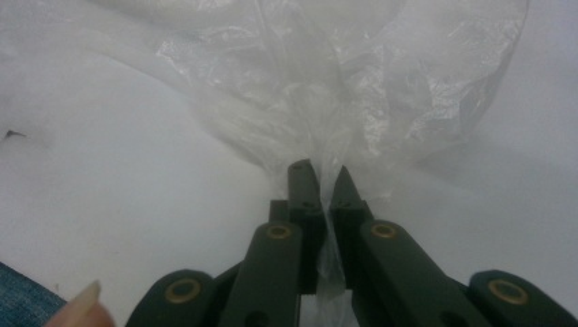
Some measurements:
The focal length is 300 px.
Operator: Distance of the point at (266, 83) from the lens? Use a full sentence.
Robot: The point at (266, 83) appears at a camera distance of 13.6 centimeters.
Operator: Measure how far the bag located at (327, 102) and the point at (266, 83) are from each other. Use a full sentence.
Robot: The point at (266, 83) lies at a distance from the bag located at (327, 102) of about 3.0 centimeters.
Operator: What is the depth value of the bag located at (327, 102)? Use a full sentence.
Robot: The bag located at (327, 102) is at a depth of 12.8 centimeters.
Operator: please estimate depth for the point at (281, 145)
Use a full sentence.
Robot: Looking through the camera, the point at (281, 145) is about 12.2 centimeters away.
